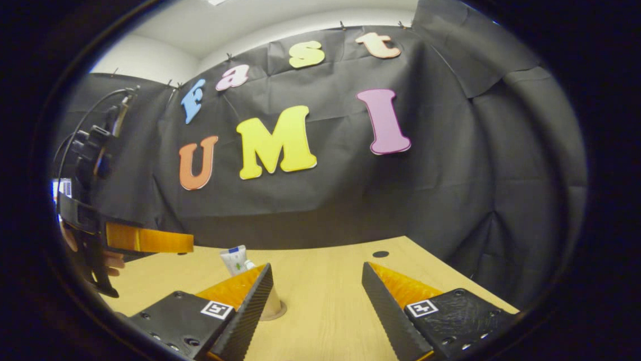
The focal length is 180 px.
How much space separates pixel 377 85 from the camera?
62.7 centimetres

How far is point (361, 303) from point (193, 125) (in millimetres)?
1246

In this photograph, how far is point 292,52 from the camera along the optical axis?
2.555 ft

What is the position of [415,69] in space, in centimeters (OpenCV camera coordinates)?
(42.6, -57.2, 56.9)

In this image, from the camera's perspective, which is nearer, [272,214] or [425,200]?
[425,200]

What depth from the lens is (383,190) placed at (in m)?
0.620

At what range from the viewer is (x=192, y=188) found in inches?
30.79

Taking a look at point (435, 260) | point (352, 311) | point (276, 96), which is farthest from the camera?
point (276, 96)

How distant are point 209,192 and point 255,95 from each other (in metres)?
0.598

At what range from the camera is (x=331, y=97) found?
0.697 metres

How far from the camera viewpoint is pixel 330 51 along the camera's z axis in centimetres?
72.6

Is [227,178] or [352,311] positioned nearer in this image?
[352,311]

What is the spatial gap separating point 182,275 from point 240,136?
0.728m

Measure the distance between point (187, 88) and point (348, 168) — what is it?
4.799 feet

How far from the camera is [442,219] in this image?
55.3 cm

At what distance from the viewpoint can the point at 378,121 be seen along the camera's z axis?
1.990 ft

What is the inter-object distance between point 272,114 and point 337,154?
1.261 feet

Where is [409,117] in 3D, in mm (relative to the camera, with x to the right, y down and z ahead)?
(335, -272, 584)

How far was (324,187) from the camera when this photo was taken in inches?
26.05

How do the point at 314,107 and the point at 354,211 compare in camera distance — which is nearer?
the point at 354,211

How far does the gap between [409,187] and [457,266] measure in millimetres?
490

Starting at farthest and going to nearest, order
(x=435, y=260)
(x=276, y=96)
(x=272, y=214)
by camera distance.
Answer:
(x=276, y=96), (x=272, y=214), (x=435, y=260)

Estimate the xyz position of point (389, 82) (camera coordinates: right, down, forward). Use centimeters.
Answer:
(28.9, -46.6, 60.7)
